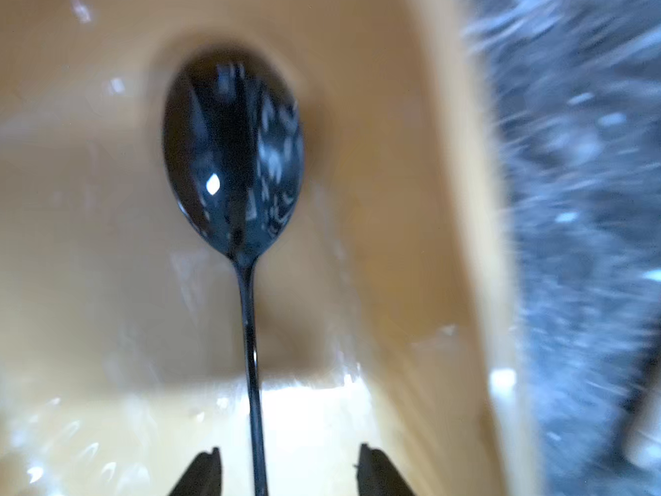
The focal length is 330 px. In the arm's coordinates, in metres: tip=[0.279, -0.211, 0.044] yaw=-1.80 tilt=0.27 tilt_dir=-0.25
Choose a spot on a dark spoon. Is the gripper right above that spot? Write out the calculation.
Dark spoon: pixel (230, 122)
Spot straight below the gripper: (284, 404)
Offset right in the image ≈ -0.015 m
Offset up in the image ≈ 0.089 m
Image right, in the arm's axes = (cos(yaw), sin(yaw)) = (cos(-1.80), sin(-1.80)) = (-0.227, -0.974)
Image up, in the arm's axes = (-sin(yaw), cos(yaw)) = (0.974, -0.227)
Move = offset right · image right + offset up · image up = -0.015 · (-0.227, -0.974) + 0.089 · (0.974, -0.227) = (0.090, -0.006) m
New position = tip + move = (0.279, -0.211) + (0.090, -0.006) = (0.369, -0.217) m
Distance to move = √(0.090² + (-0.006)²) = 0.090 m
Lined up (within 0.02 m)? 0.090 ≥ 0.02, so no
